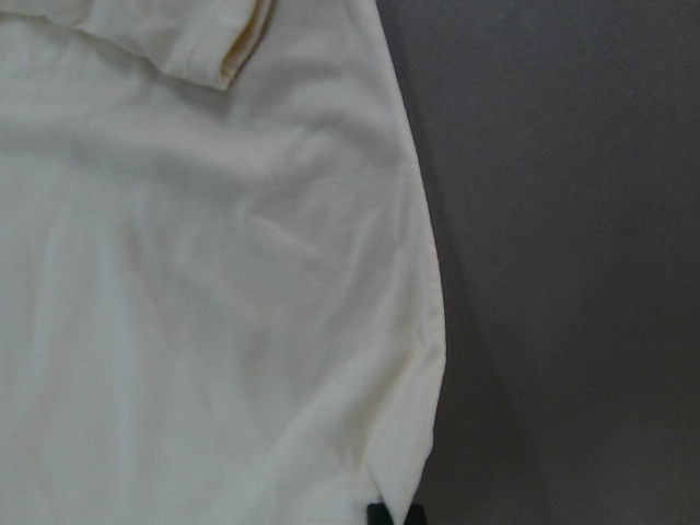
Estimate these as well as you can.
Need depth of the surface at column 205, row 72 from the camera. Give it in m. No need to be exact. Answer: The depth is 0.17 m.
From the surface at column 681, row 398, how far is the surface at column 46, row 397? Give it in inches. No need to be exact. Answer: About 9 in, straight-line.
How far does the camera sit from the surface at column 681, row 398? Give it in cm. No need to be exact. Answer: It's roughly 16 cm from the lens.
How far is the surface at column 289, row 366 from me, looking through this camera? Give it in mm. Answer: Roughly 177 mm.
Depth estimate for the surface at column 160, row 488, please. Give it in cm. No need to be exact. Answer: That's 19 cm.
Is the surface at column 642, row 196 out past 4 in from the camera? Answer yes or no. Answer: Yes.
